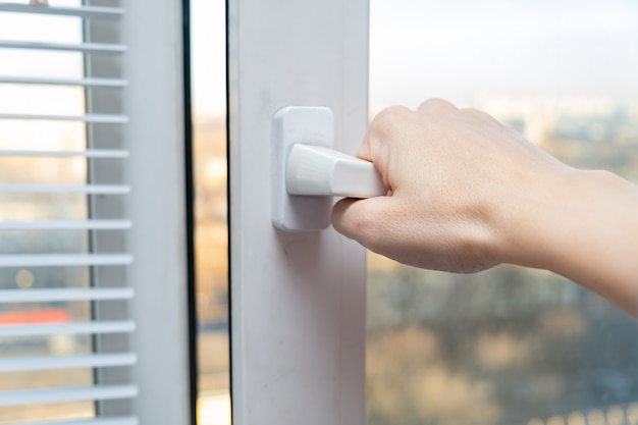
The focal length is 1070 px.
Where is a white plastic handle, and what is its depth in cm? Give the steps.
Location: (330, 173)
Opposite edges: (286, 165), (384, 186)
Apparent size = √((384 - 286)² + (186 - 165)²) = 100 px
True size ≈ 5.3 cm
Depth = focal length × true size / apparent size = 1070 × 5.3 / 100 = 56.7 cm
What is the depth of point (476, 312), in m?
0.708
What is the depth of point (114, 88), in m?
0.628
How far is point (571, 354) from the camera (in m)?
0.732
